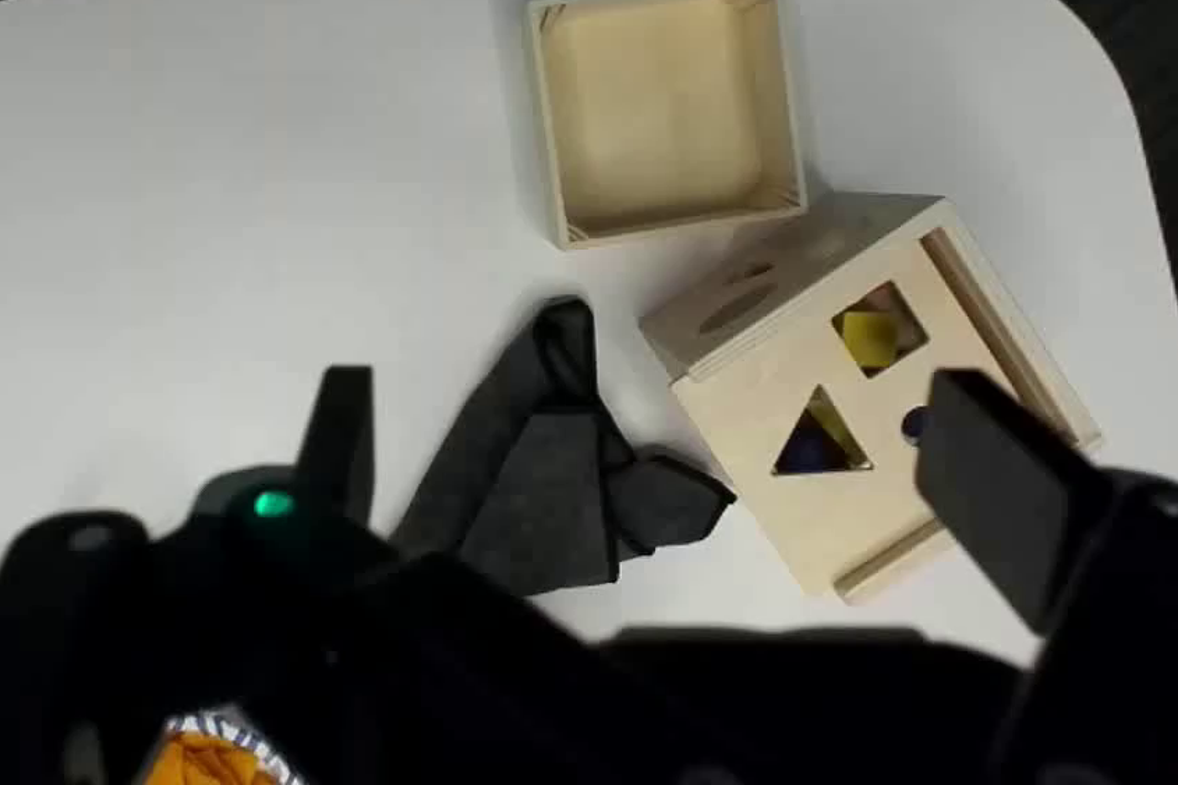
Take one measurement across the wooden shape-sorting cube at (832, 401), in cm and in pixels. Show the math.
Physical span ≈ 15.8 cm
Endpoints: (726, 472), (1004, 290)
Apparent span = sqrt((1004 - 726)^2 + (472 - 290)^2) = 332 px
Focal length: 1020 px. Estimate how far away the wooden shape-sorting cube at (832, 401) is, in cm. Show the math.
Depth = focal length * physical span / apparent span = 1020 * 15.8 / 332 = 48.5 cm
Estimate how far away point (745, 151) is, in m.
0.591
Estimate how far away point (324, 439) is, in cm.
13.2
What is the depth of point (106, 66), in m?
0.592
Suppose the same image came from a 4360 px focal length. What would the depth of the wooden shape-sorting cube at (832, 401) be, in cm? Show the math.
Depth = focal length * physical span / apparent span = 4360 * 15.8 / 332 = 207.5 cm
